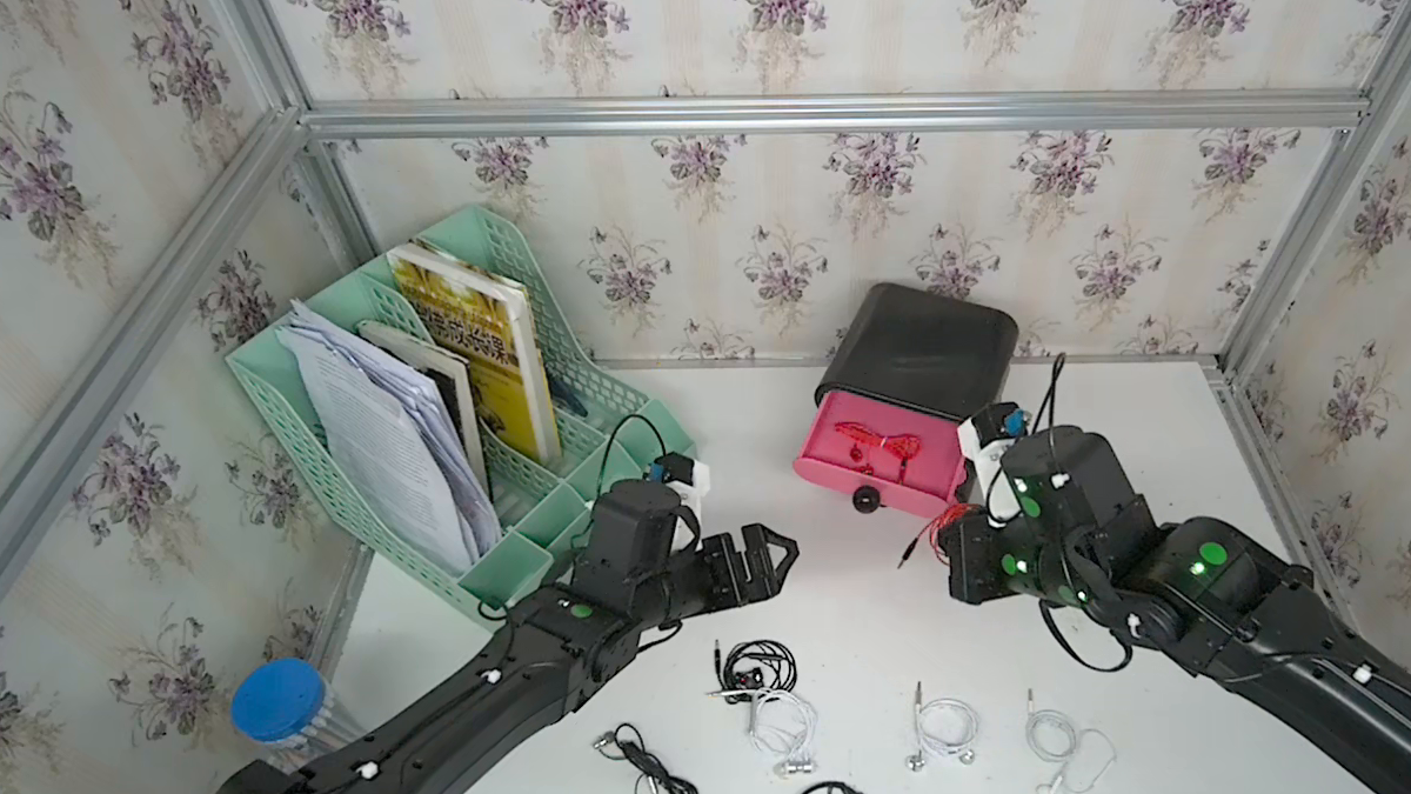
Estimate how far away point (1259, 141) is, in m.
1.023
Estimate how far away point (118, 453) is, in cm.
73.7
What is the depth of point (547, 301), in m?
1.059
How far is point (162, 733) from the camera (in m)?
0.784
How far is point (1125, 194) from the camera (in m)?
1.080
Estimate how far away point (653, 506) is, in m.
0.659
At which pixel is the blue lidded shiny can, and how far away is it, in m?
(271, 695), 0.713 m
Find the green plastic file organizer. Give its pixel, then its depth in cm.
(606, 448), 102.7 cm
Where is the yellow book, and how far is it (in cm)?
(485, 318), 93.3 cm
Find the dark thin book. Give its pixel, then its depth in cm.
(446, 371), 92.9 cm
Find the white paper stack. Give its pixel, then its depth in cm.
(383, 418), 84.8 cm
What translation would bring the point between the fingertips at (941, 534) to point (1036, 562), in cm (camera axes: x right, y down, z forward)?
4.1, 0.4, -15.3
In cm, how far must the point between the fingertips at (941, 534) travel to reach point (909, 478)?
20.1
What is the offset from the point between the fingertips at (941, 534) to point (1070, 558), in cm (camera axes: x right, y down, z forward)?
4.3, -0.9, -22.1
